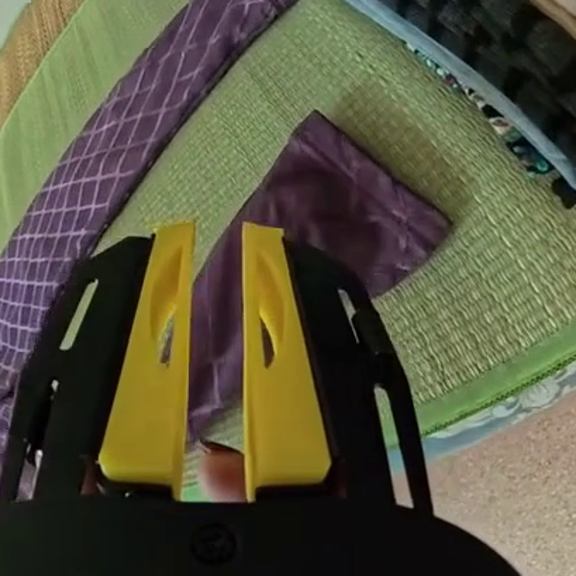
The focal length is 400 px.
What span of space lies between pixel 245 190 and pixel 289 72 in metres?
0.112

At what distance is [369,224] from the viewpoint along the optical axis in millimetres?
266

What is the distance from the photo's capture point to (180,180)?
36.9cm

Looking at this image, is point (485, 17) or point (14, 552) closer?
point (14, 552)

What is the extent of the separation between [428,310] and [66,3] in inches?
31.12

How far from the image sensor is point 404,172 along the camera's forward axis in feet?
0.866

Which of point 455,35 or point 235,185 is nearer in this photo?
point 455,35

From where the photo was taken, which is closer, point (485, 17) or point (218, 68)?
point (485, 17)

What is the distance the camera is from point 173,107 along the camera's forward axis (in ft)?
1.192

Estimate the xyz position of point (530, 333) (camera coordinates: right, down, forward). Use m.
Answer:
(0.147, 0.030, 0.220)

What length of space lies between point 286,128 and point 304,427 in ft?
0.937

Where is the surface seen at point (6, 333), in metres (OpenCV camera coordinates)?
(-0.436, 0.083, 0.519)

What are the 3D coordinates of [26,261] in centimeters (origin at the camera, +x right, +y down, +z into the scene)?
(-37.8, -3.1, 49.1)

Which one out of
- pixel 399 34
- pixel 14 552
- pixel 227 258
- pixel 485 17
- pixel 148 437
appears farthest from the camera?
pixel 227 258

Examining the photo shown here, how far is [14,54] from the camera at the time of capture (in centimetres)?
64.1

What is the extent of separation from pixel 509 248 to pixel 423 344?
80 mm

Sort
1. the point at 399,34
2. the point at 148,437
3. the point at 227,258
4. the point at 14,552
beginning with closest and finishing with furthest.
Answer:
the point at 14,552
the point at 148,437
the point at 399,34
the point at 227,258

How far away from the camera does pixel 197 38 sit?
352 millimetres

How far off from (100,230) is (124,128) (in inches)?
4.81

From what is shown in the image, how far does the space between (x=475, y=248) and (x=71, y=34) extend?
2.271 feet

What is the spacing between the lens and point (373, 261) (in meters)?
0.265

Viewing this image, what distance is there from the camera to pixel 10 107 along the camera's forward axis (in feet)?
2.029

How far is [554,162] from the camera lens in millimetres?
181
